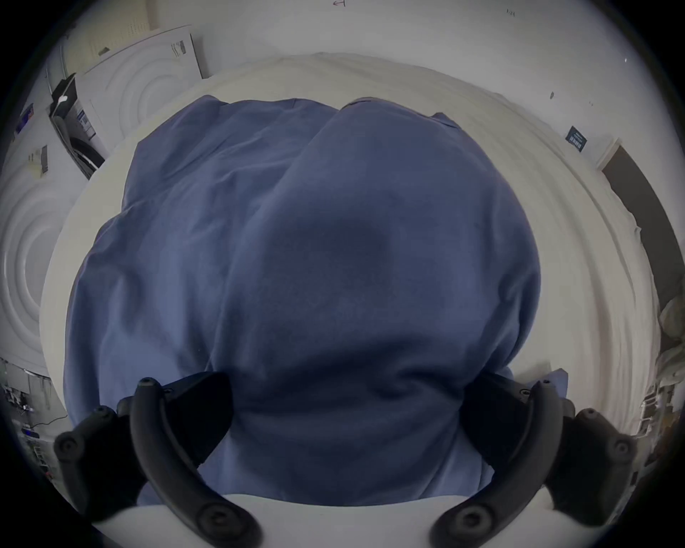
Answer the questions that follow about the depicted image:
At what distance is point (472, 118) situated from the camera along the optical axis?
191 millimetres
